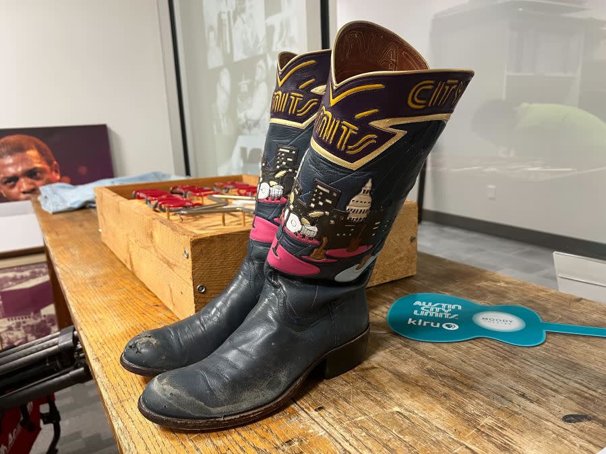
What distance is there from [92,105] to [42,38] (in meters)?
0.38

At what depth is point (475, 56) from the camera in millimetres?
998

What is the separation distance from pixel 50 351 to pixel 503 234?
99cm

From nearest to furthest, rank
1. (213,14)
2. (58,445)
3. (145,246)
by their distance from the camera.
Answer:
(145,246) → (58,445) → (213,14)

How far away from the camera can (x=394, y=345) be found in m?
0.52

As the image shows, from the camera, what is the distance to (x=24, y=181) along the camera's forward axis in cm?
224

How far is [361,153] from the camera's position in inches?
15.1

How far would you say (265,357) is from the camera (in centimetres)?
41

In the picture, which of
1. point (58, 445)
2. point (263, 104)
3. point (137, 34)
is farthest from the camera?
point (137, 34)

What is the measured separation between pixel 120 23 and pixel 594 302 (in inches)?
101

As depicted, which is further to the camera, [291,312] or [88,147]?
[88,147]

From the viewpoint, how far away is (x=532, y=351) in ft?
1.63

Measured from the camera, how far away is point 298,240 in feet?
1.38

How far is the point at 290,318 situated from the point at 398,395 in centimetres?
13

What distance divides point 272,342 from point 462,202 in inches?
32.8

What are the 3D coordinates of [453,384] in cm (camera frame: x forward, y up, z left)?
(44, -16, -15)

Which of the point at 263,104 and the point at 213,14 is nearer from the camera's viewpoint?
the point at 263,104

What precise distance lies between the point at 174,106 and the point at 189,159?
330 mm

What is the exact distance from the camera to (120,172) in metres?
2.50

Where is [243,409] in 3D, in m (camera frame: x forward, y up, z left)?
(0.38, -0.16, 0.05)

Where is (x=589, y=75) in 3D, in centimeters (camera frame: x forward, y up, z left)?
(82, 29, -54)

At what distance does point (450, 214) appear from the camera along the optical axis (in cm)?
113

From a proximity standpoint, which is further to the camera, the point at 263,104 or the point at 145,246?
the point at 263,104
